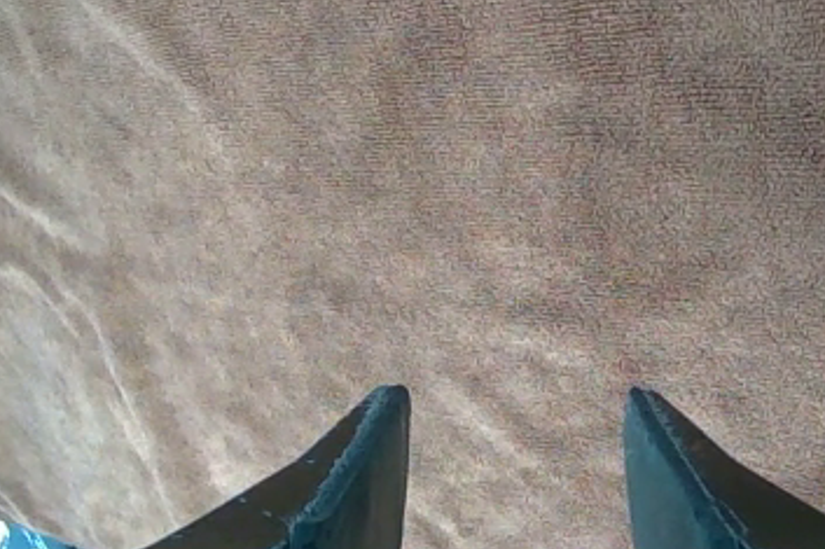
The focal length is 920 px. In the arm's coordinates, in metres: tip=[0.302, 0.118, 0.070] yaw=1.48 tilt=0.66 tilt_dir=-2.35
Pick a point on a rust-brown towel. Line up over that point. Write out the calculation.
Rust-brown towel: pixel (791, 75)
Where the gripper would land: (659, 272)
Gap right in the picture ≈ 0.023 m
Gap up in the picture ≈ 0.045 m
Picture right, in the arm's axes = (cos(yaw), sin(yaw)) = (cos(1.48), sin(1.48)) = (0.091, 0.996)
Picture up, in the arm's axes = (-sin(yaw), cos(yaw)) = (-0.996, 0.091)
Move = gap right × picture right + gap up × picture up = 0.023 × (0.091, 0.996) + 0.045 × (-0.996, 0.091) = (-0.043, 0.027) m
Goal = tip + move = (0.302, 0.118) + (-0.043, 0.027) = (0.259, 0.145) m
Length of the move = √((-0.043)² + 0.027²) = 0.051 m
Lined up already (within 0.02 m)? 0.051 ≥ 0.02, so no
